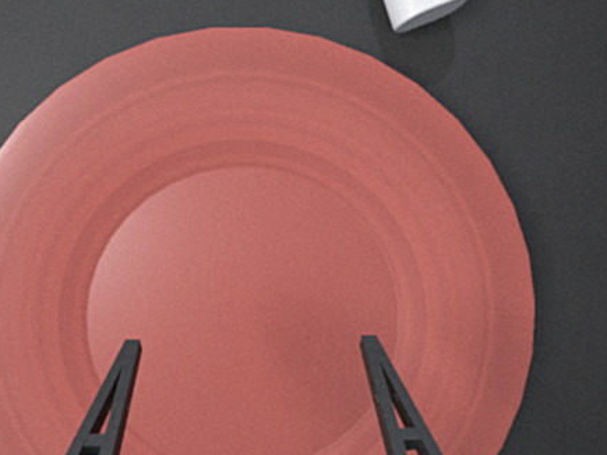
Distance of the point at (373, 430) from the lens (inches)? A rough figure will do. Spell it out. Seven inches.
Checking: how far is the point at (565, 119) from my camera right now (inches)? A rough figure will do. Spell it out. Eight inches.
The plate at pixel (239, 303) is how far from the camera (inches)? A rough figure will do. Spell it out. Seven inches.
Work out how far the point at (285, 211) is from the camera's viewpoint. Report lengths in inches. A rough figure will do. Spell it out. Seven inches.
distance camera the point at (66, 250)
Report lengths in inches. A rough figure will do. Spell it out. Six inches.
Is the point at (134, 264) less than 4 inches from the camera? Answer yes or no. No.
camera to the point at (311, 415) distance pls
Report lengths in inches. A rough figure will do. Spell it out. Seven inches.
